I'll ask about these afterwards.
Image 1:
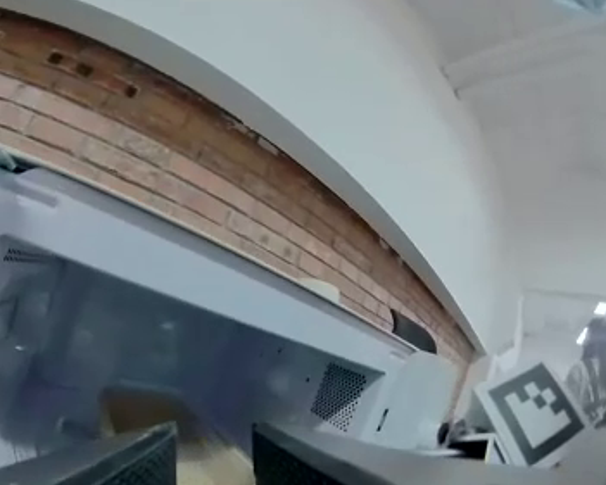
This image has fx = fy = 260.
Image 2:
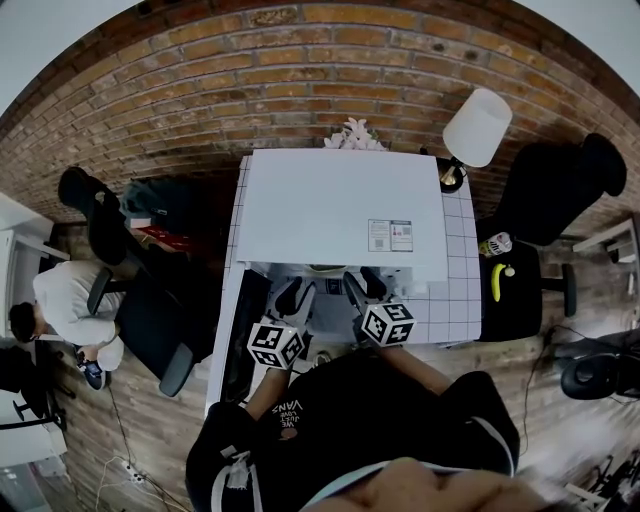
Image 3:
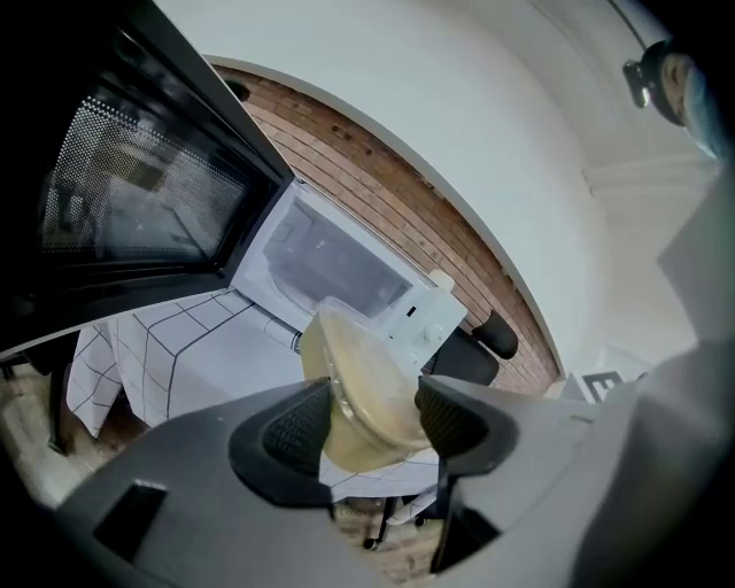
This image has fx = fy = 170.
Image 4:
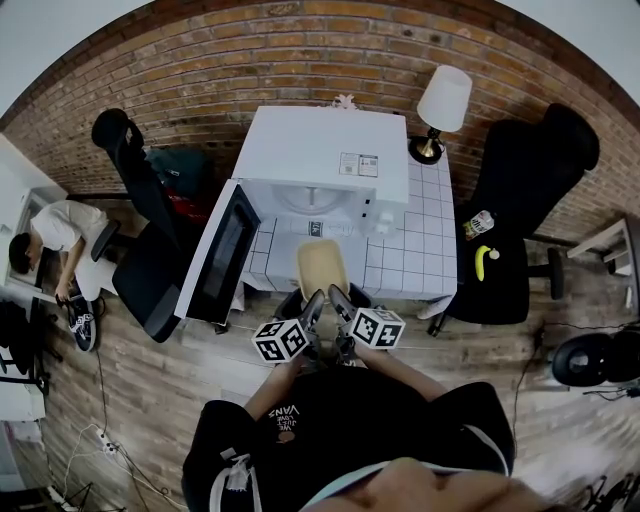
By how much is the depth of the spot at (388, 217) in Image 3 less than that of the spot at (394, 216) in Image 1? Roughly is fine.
17 cm

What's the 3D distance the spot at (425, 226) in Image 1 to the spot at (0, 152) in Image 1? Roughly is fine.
119 cm

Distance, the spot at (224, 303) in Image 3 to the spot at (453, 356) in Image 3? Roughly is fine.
94 cm

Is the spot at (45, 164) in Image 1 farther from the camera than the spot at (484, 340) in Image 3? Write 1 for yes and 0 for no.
0

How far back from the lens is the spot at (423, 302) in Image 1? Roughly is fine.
138 cm

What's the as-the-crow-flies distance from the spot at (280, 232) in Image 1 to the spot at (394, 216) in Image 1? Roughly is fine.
40 cm

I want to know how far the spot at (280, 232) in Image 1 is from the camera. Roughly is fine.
73 cm

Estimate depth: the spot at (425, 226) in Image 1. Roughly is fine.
109 cm

